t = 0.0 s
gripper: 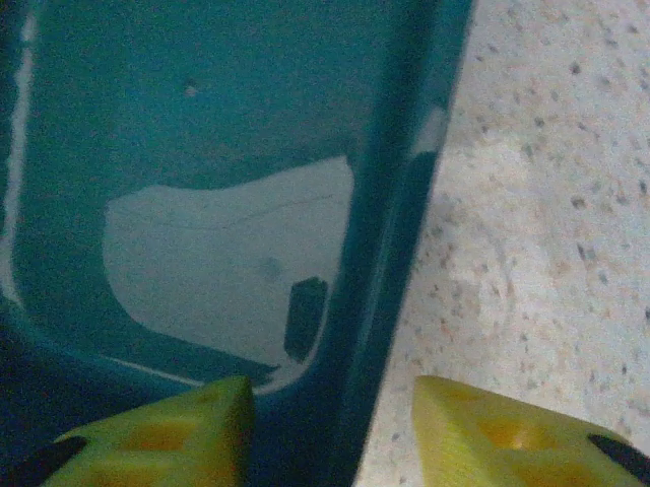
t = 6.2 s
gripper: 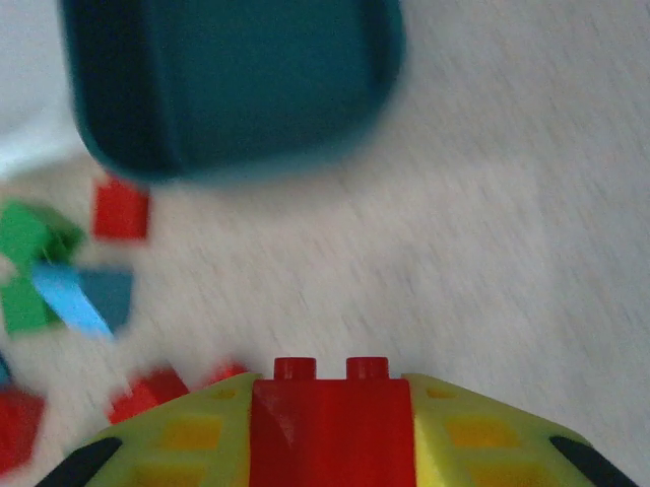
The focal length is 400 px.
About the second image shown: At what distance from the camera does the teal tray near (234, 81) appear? 0.251 m.
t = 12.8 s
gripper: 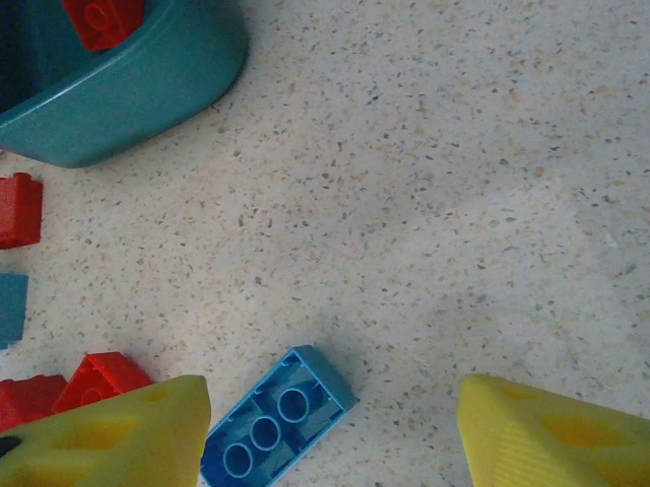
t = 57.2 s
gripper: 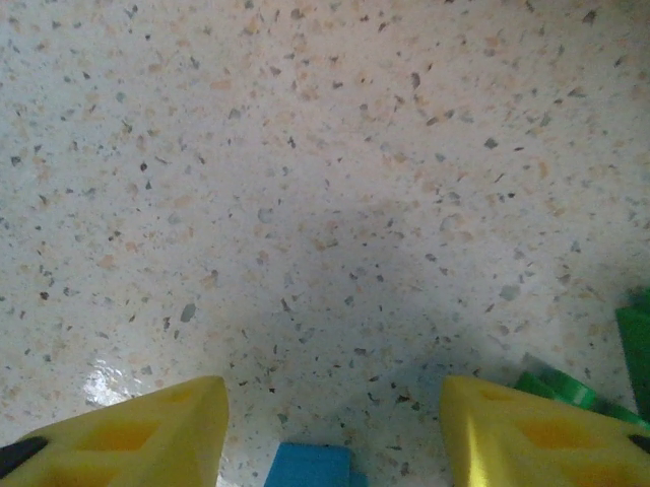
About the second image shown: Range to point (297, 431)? 0.069 m.
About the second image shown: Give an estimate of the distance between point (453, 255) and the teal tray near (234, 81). 0.173 m.
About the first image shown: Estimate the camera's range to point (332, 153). 0.130 m.
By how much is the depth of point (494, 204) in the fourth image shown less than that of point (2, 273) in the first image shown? 0.051 m.
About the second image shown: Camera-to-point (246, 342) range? 0.247 m.
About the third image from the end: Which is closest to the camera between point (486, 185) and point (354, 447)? Point (354, 447).
